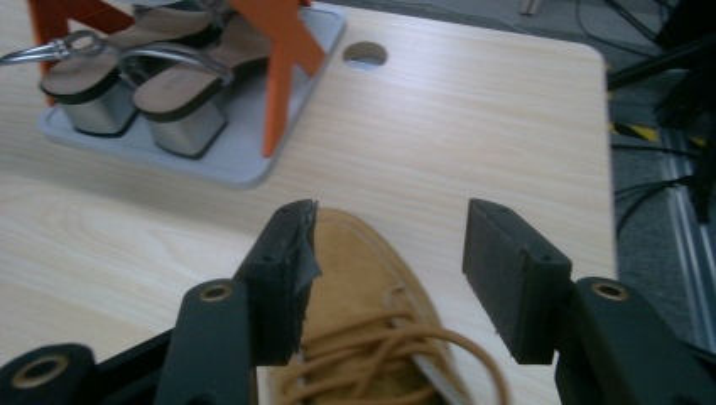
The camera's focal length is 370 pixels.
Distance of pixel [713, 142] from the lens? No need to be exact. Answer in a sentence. The distance between the lens and pixel [713, 142] is 103 centimetres.
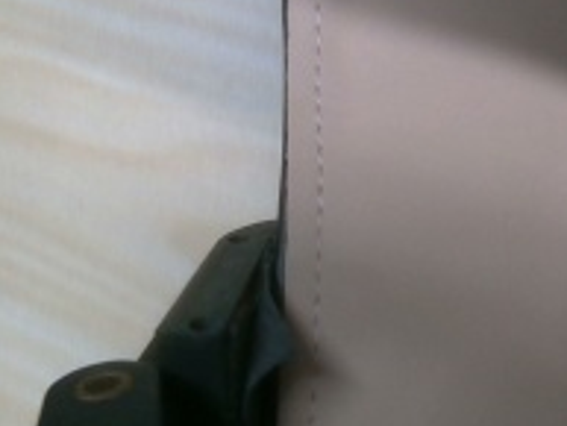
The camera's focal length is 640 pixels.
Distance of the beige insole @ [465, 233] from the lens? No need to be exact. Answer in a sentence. The distance between the lens and the beige insole @ [465, 233] is 8 centimetres.
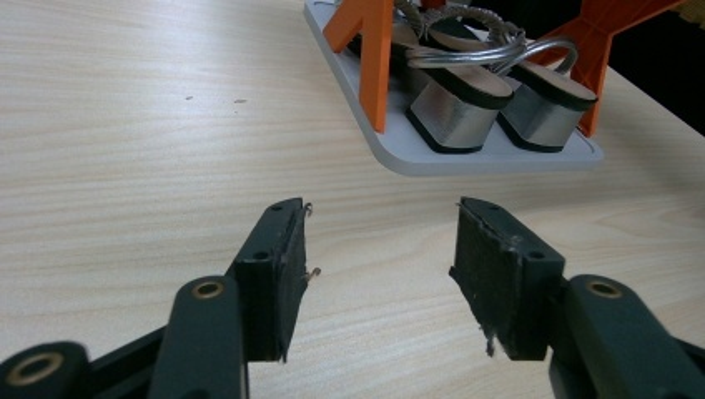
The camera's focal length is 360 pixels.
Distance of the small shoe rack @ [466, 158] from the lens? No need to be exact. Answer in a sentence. The distance between the lens and the small shoe rack @ [466, 158] is 27 centimetres.
